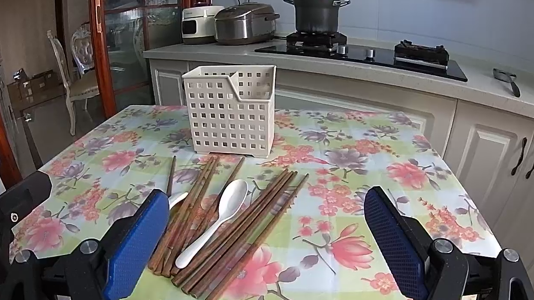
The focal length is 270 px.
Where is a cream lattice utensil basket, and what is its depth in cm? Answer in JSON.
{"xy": [232, 113], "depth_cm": 43.4}
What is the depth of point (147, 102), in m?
1.671
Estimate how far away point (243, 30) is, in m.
1.249
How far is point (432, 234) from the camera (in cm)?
26.9
